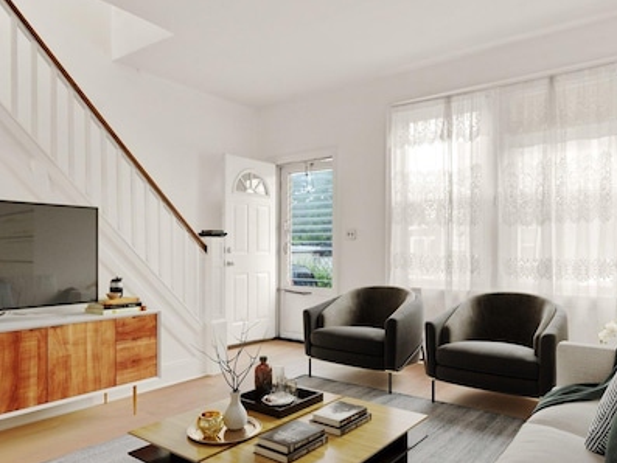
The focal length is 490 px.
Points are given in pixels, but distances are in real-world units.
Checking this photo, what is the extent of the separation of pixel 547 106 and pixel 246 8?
2.54 meters

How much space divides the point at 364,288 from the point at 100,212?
2455mm

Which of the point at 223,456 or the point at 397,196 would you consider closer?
the point at 223,456

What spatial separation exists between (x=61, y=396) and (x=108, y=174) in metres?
2.01

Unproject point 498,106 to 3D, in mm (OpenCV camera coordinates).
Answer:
(1619, -1076, 4440)

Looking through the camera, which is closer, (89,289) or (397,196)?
(89,289)

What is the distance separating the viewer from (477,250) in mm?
4476

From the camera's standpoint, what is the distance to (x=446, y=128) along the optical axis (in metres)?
4.67

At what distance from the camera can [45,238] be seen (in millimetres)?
2973

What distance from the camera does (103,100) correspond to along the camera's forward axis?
441cm

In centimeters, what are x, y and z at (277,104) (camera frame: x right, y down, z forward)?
(-40, -153, 594)

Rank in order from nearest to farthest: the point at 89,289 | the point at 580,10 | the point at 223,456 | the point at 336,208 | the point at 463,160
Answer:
1. the point at 223,456
2. the point at 89,289
3. the point at 580,10
4. the point at 463,160
5. the point at 336,208

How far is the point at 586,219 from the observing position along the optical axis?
3965mm

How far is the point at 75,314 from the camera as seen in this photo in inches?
124

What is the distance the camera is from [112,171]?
4.15 m

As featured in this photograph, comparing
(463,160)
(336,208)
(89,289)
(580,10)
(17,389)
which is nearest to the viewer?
(17,389)

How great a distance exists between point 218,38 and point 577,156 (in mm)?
3008

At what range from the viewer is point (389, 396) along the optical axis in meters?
3.70

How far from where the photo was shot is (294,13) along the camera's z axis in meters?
3.67

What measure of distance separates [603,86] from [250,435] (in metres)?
3.70

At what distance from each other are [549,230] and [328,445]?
2.91 meters

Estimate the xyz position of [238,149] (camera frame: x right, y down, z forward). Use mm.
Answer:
(-861, -979, 5844)

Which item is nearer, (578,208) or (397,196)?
(578,208)
